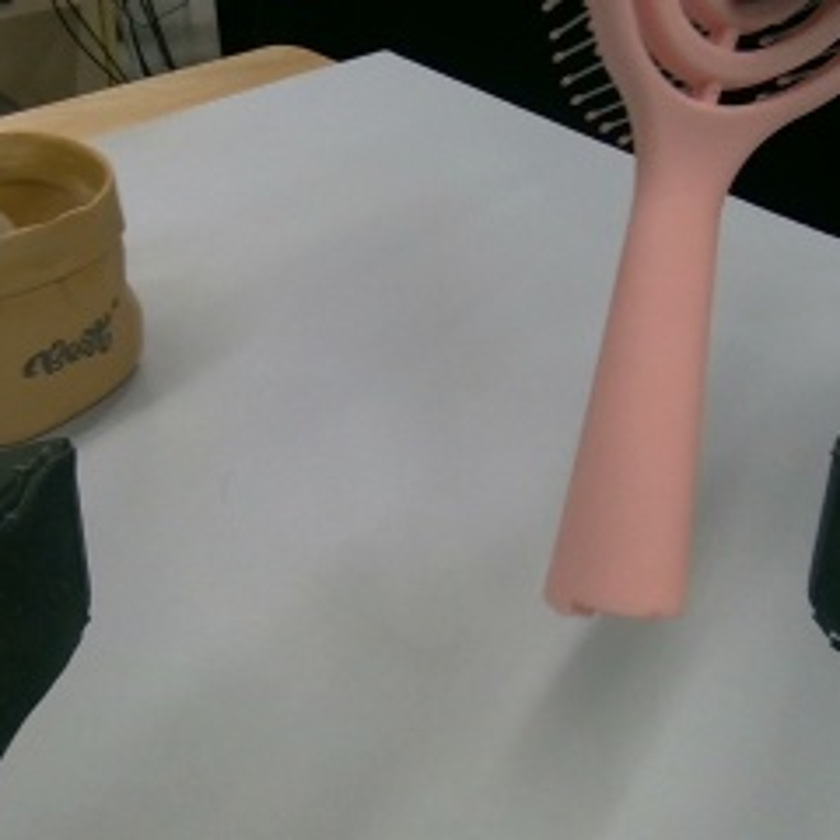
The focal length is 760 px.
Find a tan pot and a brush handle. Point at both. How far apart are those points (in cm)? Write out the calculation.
Tan pot: at (15, 327), depth ≈ 23.0 cm
Brush handle: at (617, 572), depth ≈ 16.0 cm
Gap across the image ≈ 17.1 cm
Depth gap = 23.0 − 16.0 = 7.0 cm
Distance = √(gap across the image² + depth gap²) = √(17.1² + 7.0²) = 18.5 cm
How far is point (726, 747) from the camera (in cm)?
20.7
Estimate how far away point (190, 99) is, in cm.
51.6
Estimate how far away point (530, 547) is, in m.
0.251
